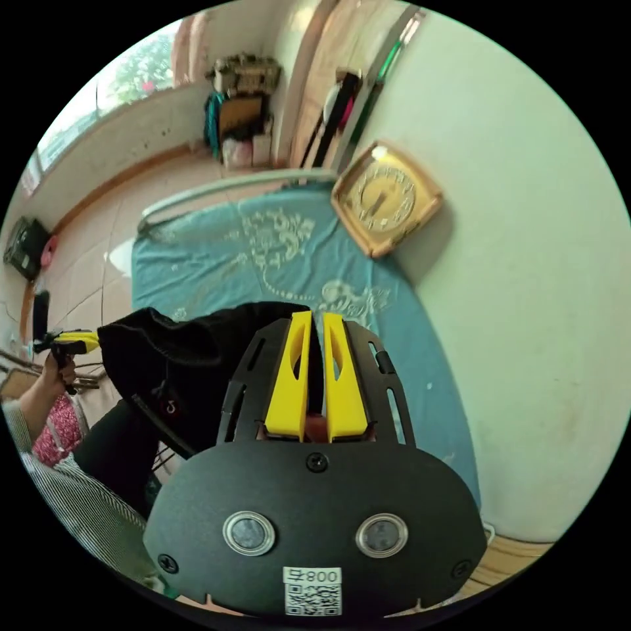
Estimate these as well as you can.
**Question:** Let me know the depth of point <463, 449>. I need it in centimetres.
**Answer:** I'd say 55.5 centimetres.

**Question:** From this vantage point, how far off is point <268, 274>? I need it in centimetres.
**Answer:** Depth: 57.3 centimetres.

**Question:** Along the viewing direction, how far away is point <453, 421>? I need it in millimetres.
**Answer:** It's 578 millimetres away.

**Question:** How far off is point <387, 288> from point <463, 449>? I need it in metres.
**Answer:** Approximately 0.807 metres.

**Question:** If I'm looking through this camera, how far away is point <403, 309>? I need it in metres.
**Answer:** About 0.660 metres.

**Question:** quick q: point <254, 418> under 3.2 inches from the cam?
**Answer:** yes

